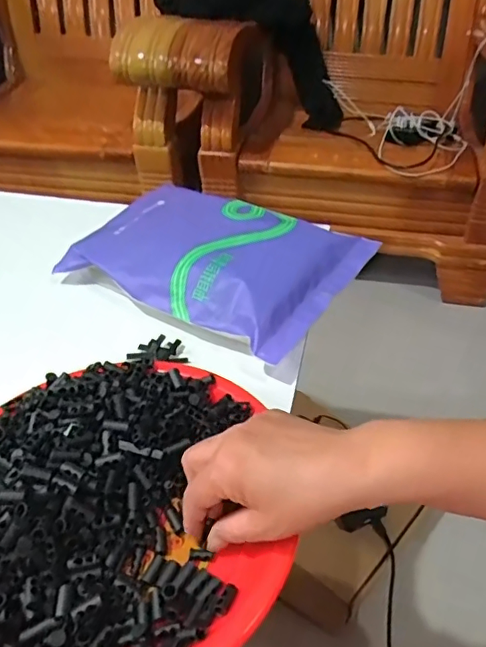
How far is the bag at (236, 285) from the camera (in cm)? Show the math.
Edge pixels: (53, 271), (378, 242)
Actual size ≈ 34.8 cm
Size in pixels = √((378 − 53)² + (271 − 242)²) = 326 px
Focal length ≈ 520 px
Depth = focal length × actual size ÷ size in pixels = 520 × 34.8 ÷ 326 = 55.5 cm
